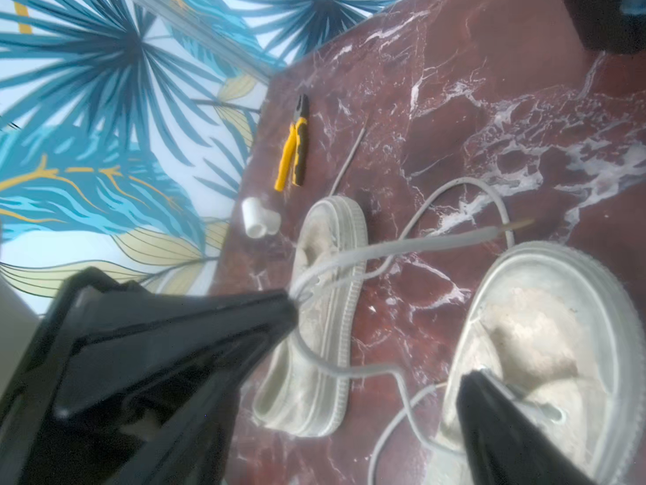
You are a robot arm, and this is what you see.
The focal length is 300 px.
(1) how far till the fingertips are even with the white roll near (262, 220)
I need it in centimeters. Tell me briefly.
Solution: 37.5 centimeters more.
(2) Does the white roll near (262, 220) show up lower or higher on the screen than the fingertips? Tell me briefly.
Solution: The white roll near (262, 220) is higher in the photo.
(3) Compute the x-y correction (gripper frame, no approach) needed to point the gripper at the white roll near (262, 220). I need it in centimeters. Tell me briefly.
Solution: Go 14.0 centimeters left and 14.0 centimeters down.
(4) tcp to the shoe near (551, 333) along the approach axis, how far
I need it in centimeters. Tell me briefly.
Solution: Looks like 7.2 centimeters.
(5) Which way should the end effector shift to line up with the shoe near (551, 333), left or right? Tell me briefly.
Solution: Pretty sure it's right.
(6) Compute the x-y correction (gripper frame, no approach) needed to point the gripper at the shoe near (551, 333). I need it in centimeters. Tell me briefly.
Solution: You'd move 12.6 centimeters right and 5.4 centimeters down.
